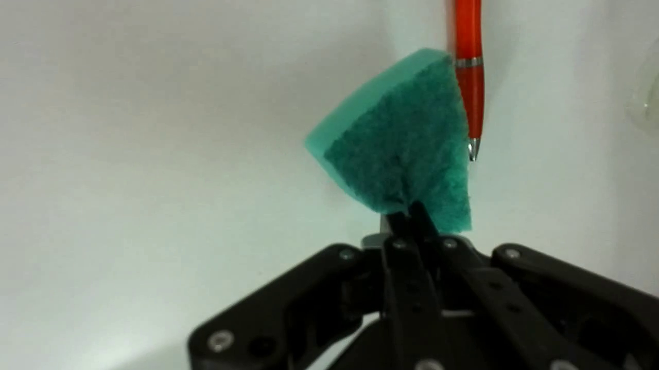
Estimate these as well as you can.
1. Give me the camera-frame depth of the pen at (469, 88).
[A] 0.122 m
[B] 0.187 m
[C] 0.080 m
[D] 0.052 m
[B]
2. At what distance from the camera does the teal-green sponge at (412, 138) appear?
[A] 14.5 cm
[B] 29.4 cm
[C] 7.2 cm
[A]
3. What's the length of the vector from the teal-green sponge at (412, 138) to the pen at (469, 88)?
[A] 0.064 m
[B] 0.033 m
[A]
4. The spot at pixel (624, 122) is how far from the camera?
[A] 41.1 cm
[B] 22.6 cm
[B]
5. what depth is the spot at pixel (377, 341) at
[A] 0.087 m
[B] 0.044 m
[A]
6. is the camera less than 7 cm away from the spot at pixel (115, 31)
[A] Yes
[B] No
[B]
